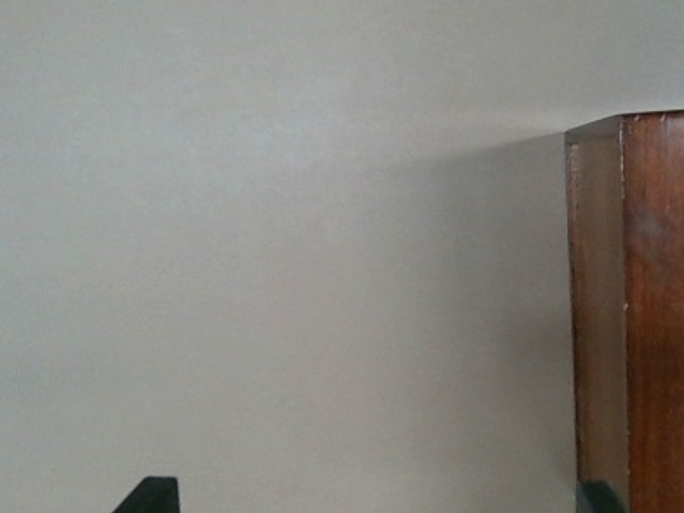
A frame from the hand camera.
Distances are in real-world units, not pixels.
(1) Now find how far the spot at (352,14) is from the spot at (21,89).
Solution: 31.5 centimetres
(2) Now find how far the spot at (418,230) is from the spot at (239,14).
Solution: 25.0 centimetres
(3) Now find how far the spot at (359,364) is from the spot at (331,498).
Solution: 13.9 centimetres
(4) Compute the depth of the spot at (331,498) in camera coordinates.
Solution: 66.1 centimetres
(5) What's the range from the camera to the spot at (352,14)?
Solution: 59.7 centimetres
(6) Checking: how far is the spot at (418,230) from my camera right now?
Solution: 61.2 centimetres
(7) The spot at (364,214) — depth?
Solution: 61.9 centimetres
